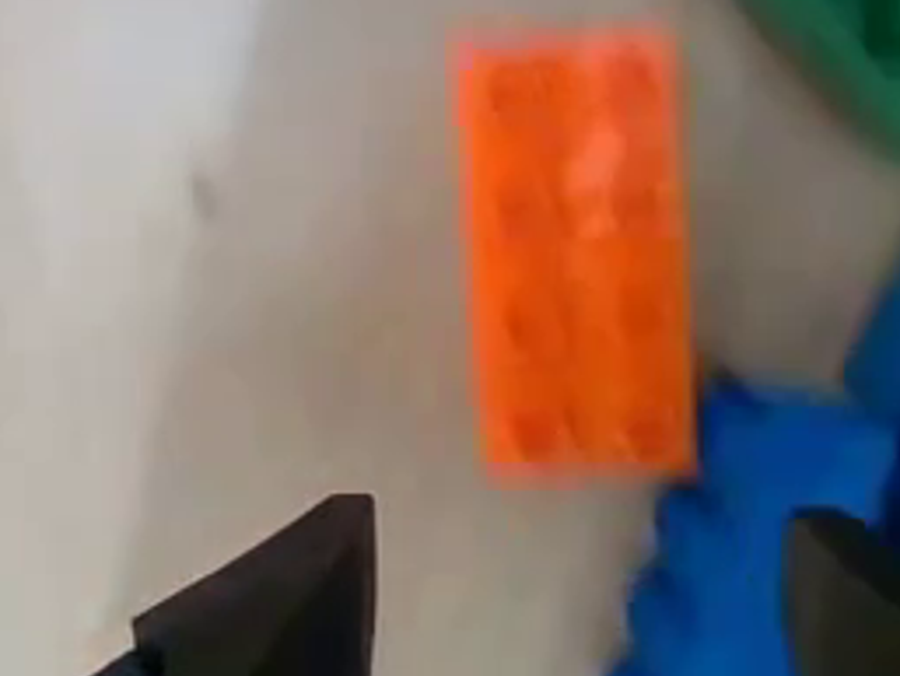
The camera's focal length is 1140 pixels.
gripper aperture needed for the orange two-by-four block?
32 mm.
Let me know the length of the orange two-by-four block.
62 mm.
What depth would a depth sensor at the camera report for the orange two-by-four block?
161 mm.
